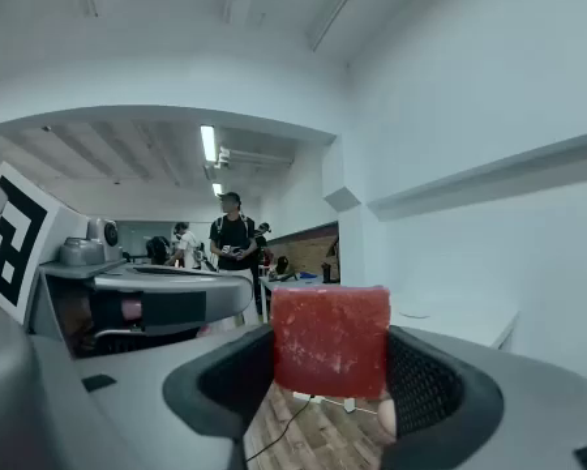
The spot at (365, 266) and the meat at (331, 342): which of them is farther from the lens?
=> spot at (365, 266)
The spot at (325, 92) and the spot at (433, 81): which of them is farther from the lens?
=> spot at (325, 92)
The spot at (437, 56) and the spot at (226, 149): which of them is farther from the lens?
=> spot at (226, 149)
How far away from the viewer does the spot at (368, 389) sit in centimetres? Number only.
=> 9
